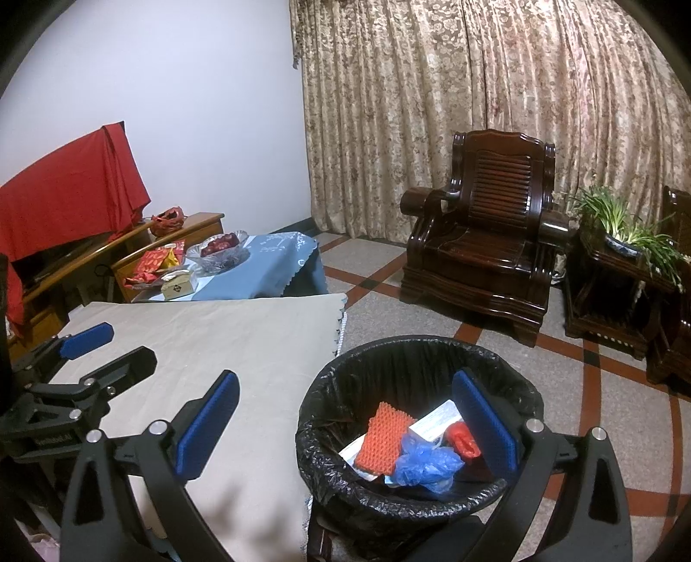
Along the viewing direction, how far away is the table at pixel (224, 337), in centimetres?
That's 56.7 centimetres.
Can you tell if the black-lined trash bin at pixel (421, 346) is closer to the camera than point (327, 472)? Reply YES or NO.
NO
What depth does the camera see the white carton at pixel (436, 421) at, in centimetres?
39.3 centimetres from the camera.
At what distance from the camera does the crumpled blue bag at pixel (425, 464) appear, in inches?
The camera is 11.5 inches from the crumpled blue bag at pixel (425, 464).
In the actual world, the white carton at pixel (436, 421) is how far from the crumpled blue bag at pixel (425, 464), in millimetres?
Approximately 113 millimetres.
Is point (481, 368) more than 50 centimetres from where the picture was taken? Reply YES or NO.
NO
